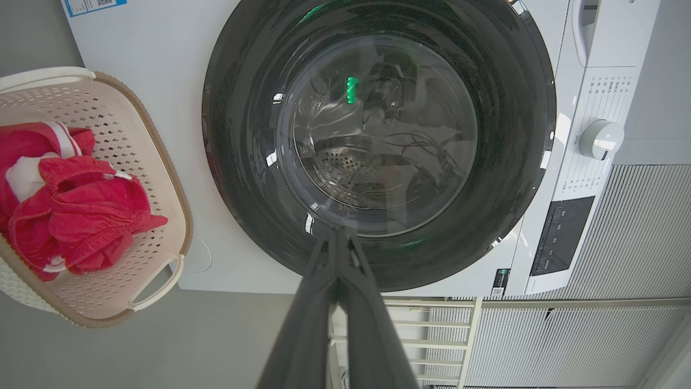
Q1. Estimate depth: the black panel @ 561,234. Answer in inches.
A1. roughly 15.6 in

Q2. At what distance from the camera does the perforated steel drum @ 350,168 appear (inches)?
A2. roughly 16.5 in

Q3. How far is the white round knob @ 600,139 from where the picture was taken (inches)?
A3. roughly 12.9 in

Q4. depth of the spot at 577,145
Answer in inches.
A4. roughly 13.6 in

Q5. i need the depth for the spot at 182,152
Answer in inches.
A5. roughly 16.6 in

